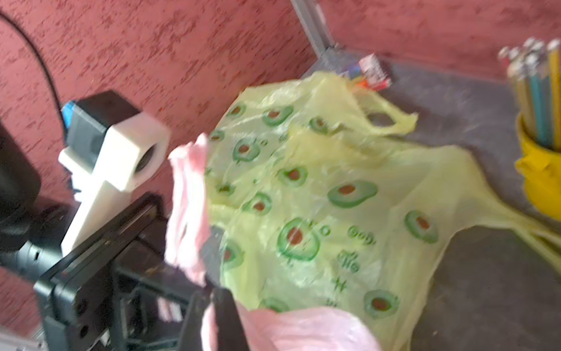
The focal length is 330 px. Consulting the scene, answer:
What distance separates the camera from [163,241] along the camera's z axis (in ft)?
0.638

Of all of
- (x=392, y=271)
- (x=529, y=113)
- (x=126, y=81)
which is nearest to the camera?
(x=529, y=113)

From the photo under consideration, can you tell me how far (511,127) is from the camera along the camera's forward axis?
55.1 centimetres

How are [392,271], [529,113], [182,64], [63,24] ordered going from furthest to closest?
[182,64], [63,24], [392,271], [529,113]

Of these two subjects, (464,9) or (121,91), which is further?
(121,91)

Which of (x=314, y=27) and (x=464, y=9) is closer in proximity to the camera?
(x=464, y=9)

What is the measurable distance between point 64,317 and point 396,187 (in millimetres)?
451

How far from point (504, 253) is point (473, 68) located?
315mm

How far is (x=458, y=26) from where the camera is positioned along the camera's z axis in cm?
58.8

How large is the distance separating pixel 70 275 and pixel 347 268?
0.396 meters

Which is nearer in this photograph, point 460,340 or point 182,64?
point 460,340

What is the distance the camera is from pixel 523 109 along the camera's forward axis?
16.06 inches

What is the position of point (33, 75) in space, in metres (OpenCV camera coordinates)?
(-0.456, -0.170, 0.511)

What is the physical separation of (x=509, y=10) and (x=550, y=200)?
0.246m

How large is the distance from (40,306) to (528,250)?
1.637 feet

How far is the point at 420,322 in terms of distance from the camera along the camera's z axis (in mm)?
463

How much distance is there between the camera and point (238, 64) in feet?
2.511

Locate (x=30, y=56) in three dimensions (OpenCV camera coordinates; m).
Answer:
(-0.453, -0.198, 0.496)

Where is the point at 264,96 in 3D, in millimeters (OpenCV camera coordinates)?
(-36, -161, 709)

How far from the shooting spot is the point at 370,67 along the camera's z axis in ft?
2.357

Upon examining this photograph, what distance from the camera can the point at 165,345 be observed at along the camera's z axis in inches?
7.79

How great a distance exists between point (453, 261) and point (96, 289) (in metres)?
0.438

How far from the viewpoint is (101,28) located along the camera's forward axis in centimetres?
55.0
